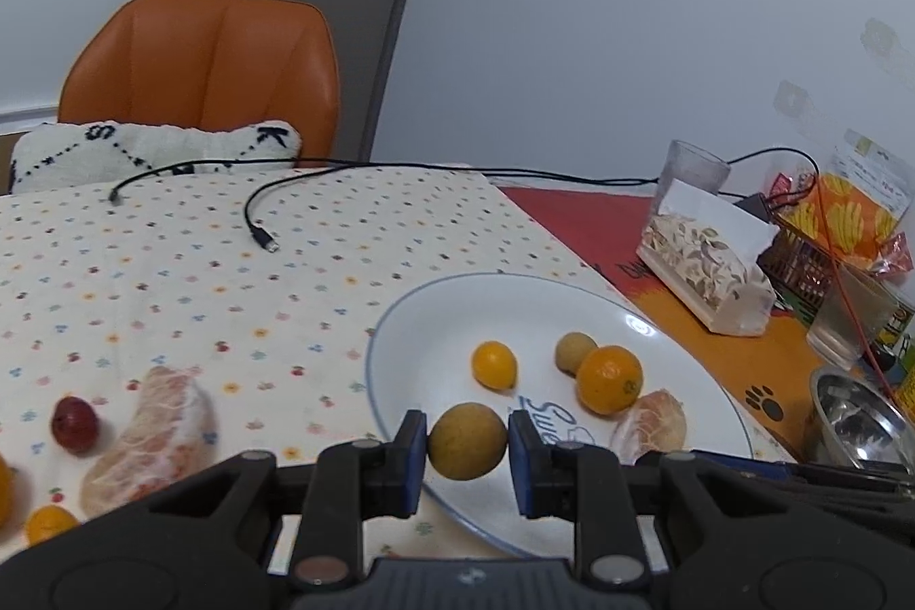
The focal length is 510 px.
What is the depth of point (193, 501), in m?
0.079
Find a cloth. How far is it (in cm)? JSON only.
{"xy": [55, 156], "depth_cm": 51.4}
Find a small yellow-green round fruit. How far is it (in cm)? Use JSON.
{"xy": [466, 444], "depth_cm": 13.6}
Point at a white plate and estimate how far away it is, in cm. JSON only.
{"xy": [425, 340], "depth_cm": 26.8}
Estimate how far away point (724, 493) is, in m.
0.084
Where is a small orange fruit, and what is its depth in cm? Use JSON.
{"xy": [609, 374], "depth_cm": 26.6}
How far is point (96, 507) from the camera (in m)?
0.141
